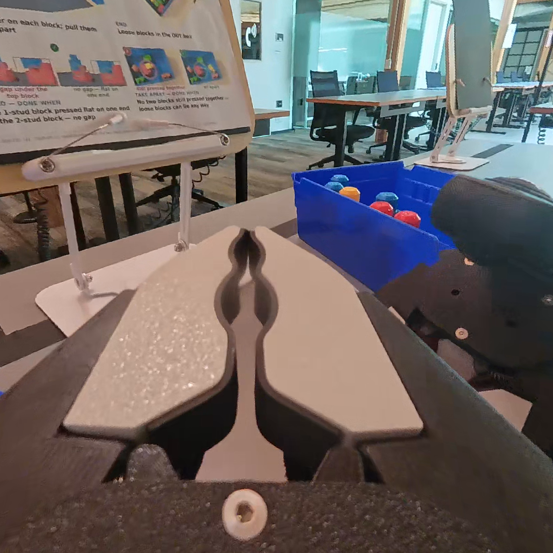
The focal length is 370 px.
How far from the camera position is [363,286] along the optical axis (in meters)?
0.467

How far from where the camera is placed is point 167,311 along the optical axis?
0.285 feet

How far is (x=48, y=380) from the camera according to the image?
69 millimetres

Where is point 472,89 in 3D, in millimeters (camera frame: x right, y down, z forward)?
(561, -548, 1097)

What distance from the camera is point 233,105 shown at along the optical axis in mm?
435

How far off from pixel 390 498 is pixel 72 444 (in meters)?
0.049

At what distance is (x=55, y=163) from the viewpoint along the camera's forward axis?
29.3cm

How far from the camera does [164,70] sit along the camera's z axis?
374 millimetres

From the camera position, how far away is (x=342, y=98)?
3.257 metres

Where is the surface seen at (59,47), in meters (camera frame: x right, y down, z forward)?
(-0.193, -0.203, 0.305)

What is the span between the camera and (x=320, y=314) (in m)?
0.090

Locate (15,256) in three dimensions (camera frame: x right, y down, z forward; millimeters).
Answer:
(-1554, -126, 2092)

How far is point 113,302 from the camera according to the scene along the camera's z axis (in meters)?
0.088
